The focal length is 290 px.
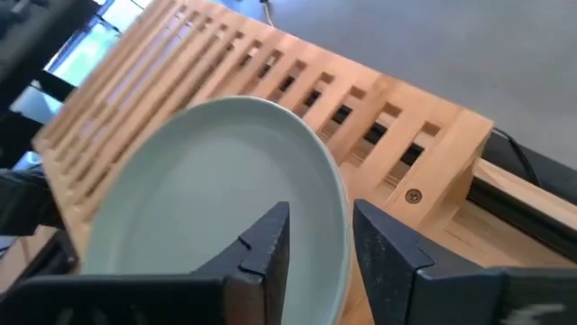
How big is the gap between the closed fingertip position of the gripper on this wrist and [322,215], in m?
0.043

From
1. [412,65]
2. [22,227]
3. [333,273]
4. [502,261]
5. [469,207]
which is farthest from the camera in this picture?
[412,65]

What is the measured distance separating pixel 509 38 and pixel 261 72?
137.0cm

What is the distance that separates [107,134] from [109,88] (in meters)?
0.066

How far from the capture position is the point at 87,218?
0.855ft

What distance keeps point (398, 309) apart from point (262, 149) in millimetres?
134

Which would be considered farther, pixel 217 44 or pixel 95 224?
pixel 217 44

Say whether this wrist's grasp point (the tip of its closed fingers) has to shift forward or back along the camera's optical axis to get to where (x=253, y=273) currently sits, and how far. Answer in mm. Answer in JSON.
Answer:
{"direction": "back", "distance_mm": 52}

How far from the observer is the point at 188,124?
21.3 centimetres

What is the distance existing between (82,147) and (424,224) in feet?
1.072

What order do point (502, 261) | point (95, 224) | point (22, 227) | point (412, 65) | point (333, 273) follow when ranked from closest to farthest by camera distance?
point (333, 273)
point (95, 224)
point (502, 261)
point (22, 227)
point (412, 65)

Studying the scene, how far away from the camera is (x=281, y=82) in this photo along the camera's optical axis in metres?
0.225

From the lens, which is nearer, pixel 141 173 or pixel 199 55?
pixel 141 173

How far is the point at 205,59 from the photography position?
0.268m

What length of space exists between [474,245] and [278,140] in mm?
225

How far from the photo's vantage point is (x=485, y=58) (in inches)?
46.78

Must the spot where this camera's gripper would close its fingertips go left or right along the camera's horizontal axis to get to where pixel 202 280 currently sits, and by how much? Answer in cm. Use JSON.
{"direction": "left", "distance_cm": 2.1}

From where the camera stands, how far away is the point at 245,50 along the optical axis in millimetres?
251

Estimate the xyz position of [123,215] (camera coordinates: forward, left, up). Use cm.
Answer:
(21.2, 12.4, -3.8)

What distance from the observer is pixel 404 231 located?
78 mm

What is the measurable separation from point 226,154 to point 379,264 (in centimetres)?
14.5

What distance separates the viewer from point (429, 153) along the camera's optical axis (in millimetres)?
158

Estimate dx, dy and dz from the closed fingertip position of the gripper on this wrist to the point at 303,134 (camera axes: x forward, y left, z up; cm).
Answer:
(5.2, 0.5, 3.4)

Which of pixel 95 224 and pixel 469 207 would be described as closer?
pixel 95 224

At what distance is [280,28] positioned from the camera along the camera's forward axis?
1784mm

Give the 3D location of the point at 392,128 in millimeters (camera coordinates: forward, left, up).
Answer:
(171, -58, 20)

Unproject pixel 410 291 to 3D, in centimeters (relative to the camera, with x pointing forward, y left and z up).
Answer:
(6.2, -2.5, -2.8)
